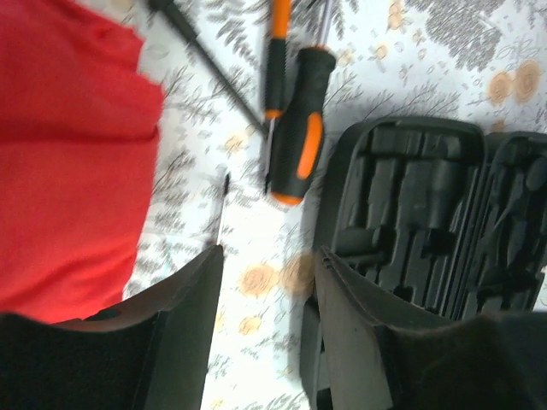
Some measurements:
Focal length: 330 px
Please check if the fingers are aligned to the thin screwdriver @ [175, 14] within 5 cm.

No.

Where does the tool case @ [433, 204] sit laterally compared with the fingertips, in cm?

About 14.0 cm right.

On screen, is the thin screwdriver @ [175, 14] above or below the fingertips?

In the image, the thin screwdriver @ [175, 14] is above the fingertips.

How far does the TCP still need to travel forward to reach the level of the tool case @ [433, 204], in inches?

4.1 in or so.

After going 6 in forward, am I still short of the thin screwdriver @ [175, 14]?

No.

